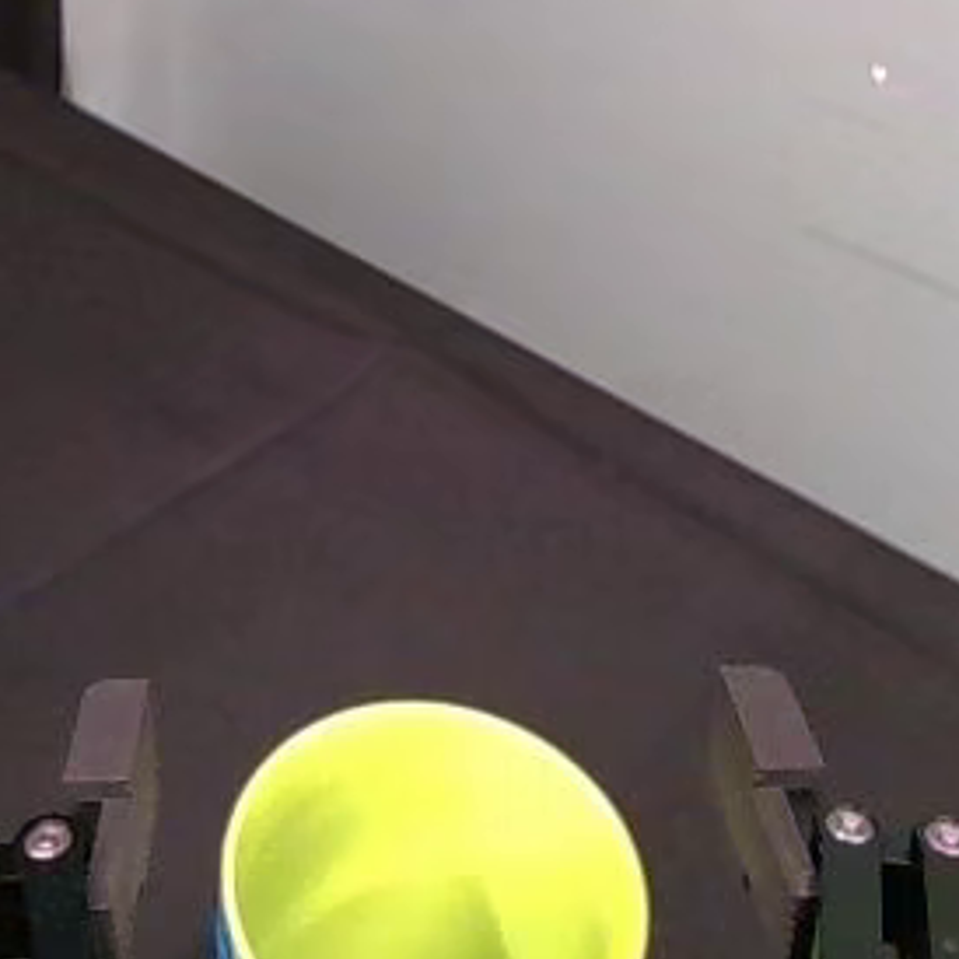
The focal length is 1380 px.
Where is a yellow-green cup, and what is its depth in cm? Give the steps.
Position in the image: (421, 852)
Edges: (222, 871), (630, 846)
Size in the image = sqrt((630 - 222)^2 + (871 - 846)^2) = 409 px
Physical size ≈ 6.9 cm
Depth = focal length * physical size / size in the image = 1380 * 6.9 / 409 = 23.3 cm
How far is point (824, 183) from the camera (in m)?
0.667
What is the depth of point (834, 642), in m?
0.381
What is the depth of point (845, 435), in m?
0.705
